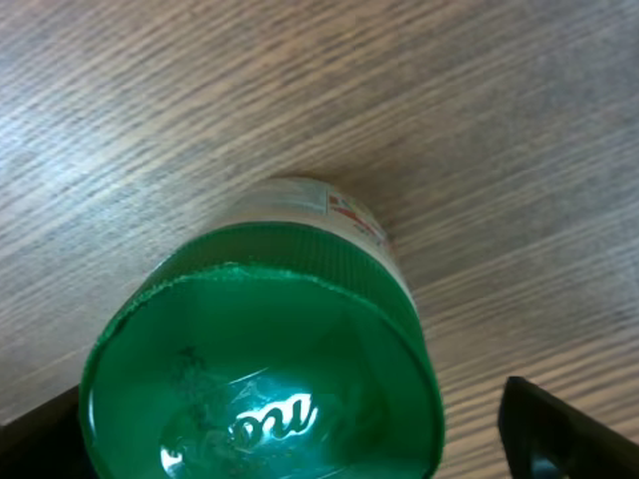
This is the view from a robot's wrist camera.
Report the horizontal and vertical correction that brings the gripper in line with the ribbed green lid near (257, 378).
Left by 8 mm, up by 19 mm

